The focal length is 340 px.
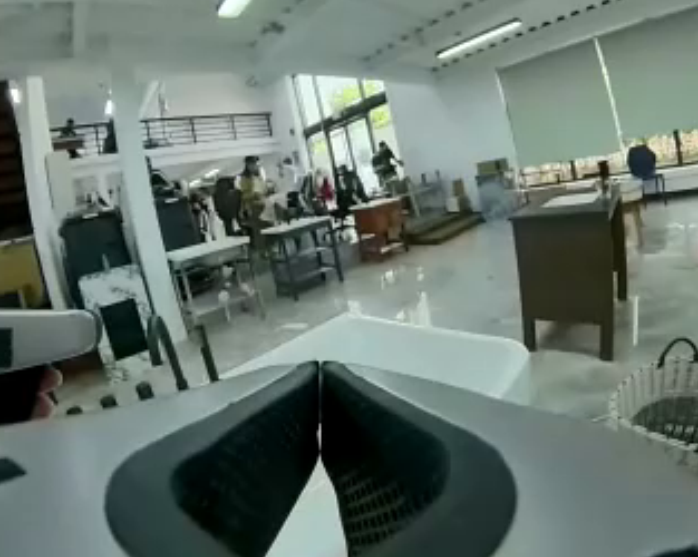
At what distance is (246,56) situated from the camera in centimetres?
311.3

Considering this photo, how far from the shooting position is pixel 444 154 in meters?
5.011

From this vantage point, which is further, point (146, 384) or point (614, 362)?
point (614, 362)

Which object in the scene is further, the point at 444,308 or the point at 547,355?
the point at 444,308

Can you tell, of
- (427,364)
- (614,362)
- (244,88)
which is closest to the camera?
(427,364)

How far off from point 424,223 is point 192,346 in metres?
3.685

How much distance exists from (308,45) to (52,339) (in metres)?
4.355

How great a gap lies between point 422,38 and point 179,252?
3902 millimetres

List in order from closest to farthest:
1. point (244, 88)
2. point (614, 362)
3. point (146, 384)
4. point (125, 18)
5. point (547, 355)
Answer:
point (146, 384), point (614, 362), point (547, 355), point (125, 18), point (244, 88)

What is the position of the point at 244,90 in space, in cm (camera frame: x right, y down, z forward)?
(-174.4, -308.9, 483.7)

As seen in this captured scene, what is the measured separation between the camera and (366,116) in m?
4.684

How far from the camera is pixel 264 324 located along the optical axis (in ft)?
9.948

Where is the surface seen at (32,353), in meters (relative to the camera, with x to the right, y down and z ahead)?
(-0.154, 0.045, 0.130)

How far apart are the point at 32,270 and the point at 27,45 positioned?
6.456 ft

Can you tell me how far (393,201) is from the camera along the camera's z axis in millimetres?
4466

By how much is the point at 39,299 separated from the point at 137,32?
2.572 meters

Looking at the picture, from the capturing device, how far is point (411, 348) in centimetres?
113.6

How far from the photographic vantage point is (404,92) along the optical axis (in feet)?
16.090

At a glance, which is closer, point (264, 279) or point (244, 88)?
point (264, 279)

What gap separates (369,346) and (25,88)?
3.543 metres

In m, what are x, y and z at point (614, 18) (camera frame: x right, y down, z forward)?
(3.498, -3.058, 2.868)

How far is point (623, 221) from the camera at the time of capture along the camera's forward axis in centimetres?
179.0

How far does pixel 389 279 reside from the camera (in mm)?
3615
